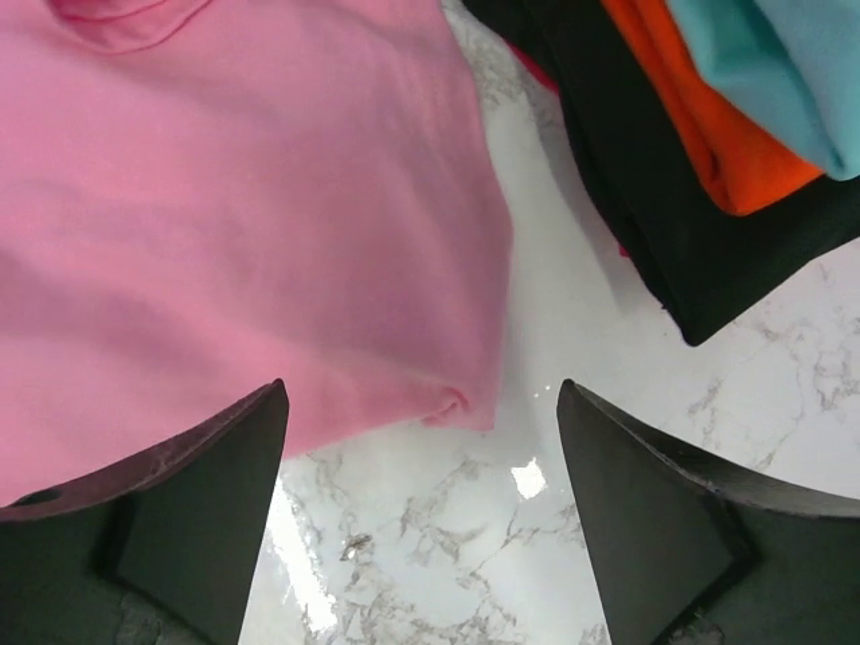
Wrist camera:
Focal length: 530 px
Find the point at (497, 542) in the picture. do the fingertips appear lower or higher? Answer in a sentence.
In the picture, the fingertips appear higher than the point at (497, 542).
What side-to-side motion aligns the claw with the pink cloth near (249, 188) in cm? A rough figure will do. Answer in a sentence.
I need to move sideways to line up with the pink cloth, and the move is 6 cm left.
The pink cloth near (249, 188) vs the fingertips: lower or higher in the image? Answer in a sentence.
In the image, the pink cloth near (249, 188) appears higher than the fingertips.
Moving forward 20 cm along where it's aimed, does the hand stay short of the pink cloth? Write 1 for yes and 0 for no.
0
